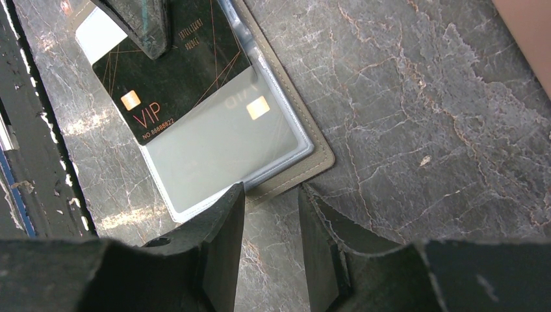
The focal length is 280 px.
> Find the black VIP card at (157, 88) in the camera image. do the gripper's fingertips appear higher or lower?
lower
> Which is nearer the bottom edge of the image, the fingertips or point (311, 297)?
point (311, 297)
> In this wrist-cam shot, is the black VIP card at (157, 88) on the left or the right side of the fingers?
left
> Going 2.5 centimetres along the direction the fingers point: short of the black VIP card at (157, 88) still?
yep
